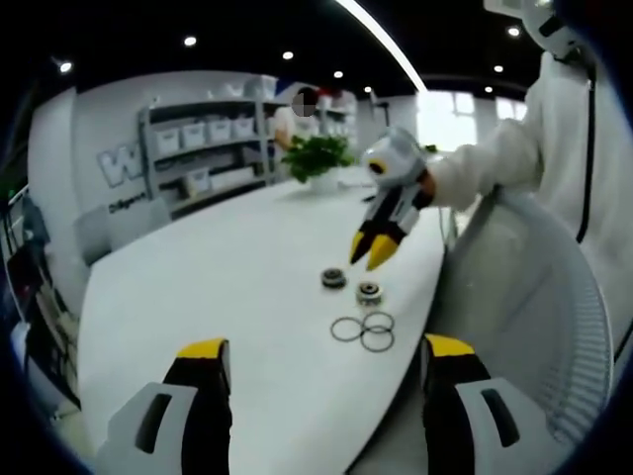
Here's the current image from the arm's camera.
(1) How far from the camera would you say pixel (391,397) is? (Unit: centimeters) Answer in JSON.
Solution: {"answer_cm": 16.9}
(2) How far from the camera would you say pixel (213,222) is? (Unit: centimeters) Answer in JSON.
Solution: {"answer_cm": 81.5}
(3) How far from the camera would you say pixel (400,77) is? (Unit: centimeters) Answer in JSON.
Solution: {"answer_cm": 367.3}
